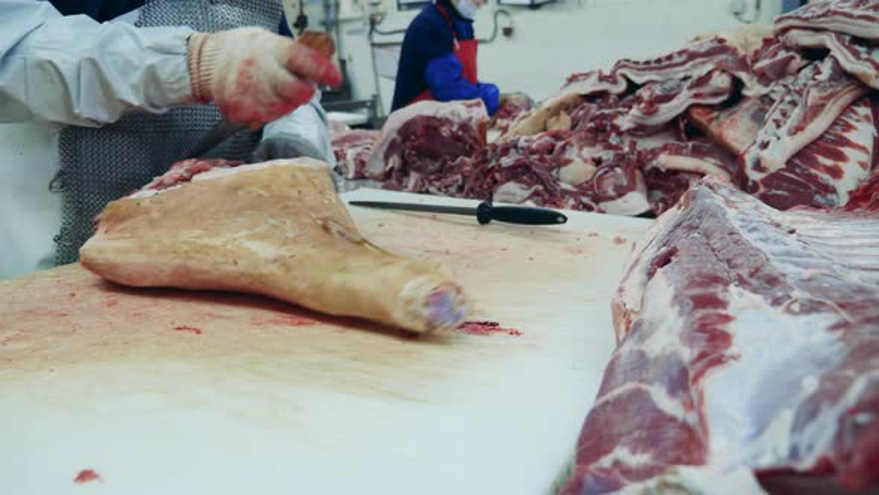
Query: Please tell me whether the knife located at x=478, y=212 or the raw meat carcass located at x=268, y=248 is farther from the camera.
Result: The knife
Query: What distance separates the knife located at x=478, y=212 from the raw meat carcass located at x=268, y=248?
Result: 43.1 cm
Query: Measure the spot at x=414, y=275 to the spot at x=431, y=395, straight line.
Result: 14.5 cm
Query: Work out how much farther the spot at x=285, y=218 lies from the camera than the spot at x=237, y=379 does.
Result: 20.2 cm
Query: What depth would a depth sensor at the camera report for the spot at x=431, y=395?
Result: 96.8 cm
